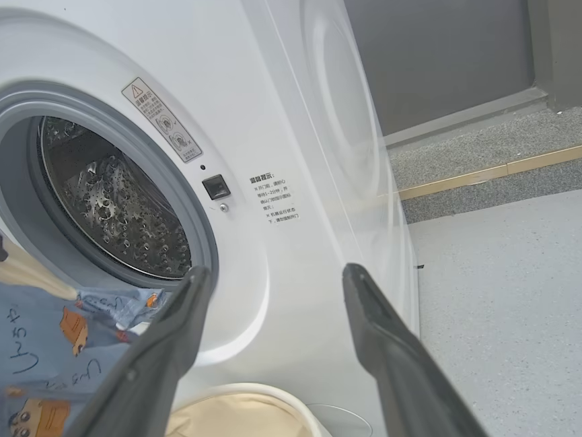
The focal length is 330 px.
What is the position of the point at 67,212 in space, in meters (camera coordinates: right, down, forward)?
(-0.370, -0.010, 0.532)

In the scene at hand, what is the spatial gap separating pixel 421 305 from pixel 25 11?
77.5cm

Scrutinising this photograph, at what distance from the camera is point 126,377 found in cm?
6.5

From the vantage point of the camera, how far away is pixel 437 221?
958 mm

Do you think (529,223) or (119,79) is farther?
(529,223)

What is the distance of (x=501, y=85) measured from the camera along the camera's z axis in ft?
3.488

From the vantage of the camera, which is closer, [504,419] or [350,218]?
[350,218]

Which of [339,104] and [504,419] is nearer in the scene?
[339,104]

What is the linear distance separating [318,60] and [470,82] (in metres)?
0.932

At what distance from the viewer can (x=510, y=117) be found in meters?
1.034

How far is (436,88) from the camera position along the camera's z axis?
3.597ft

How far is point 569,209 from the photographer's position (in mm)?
812

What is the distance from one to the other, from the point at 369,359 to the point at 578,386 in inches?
24.41

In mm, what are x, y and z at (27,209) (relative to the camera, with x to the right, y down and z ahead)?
(-387, -14, 465)

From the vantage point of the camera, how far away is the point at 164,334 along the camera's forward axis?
0.254 feet

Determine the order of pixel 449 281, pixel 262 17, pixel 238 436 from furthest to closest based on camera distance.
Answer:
pixel 449 281, pixel 238 436, pixel 262 17

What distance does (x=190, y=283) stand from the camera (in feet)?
0.309

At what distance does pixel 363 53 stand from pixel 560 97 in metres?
0.581

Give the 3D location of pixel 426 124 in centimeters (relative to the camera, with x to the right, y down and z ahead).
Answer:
(45.7, -31.9, 115.2)

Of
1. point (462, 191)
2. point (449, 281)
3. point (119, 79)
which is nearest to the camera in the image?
point (119, 79)

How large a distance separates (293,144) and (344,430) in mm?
439

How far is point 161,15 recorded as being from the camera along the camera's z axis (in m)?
0.235

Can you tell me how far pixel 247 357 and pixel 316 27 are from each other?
417mm
